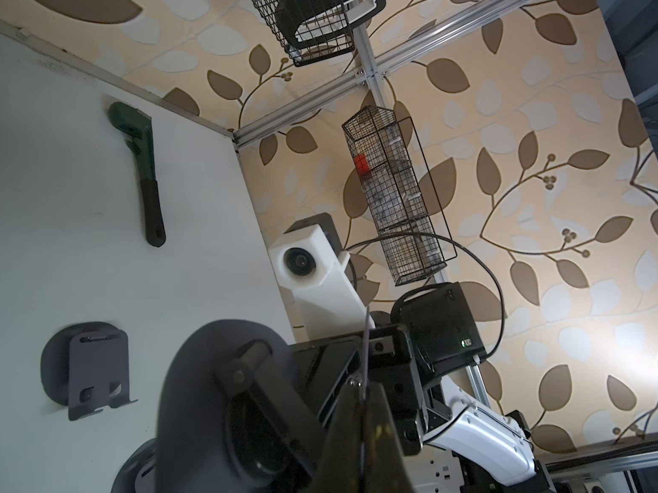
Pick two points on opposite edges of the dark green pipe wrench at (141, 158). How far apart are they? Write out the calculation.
Real size ≈ 20.7 cm
Opposite edges: (125, 104), (165, 233)
Size in the image = sqrt((165 - 125)^2 + (233 - 104)^2) = 135 px
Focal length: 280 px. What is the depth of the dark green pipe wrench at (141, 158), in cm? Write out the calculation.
Depth = focal length * real size / size in the image = 280 * 20.7 / 135 = 42.9 cm
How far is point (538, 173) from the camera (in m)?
0.685
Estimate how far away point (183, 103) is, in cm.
62.7
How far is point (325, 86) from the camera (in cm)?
75.8
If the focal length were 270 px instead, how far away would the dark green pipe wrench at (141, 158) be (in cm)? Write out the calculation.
Depth = focal length * real size / size in the image = 270 * 20.7 / 135 = 41.4 cm
